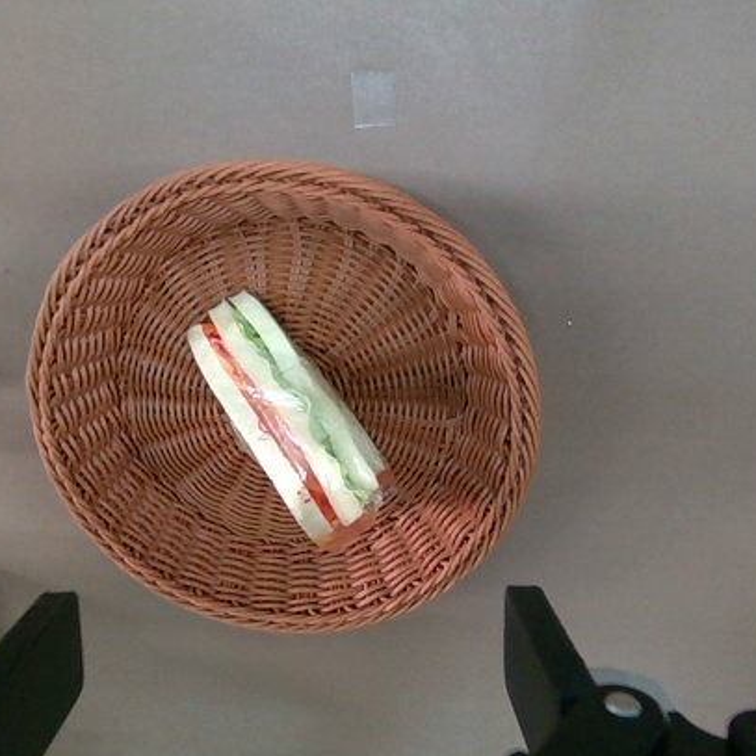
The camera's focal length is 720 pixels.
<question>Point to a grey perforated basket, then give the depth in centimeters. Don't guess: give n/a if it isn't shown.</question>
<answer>n/a</answer>
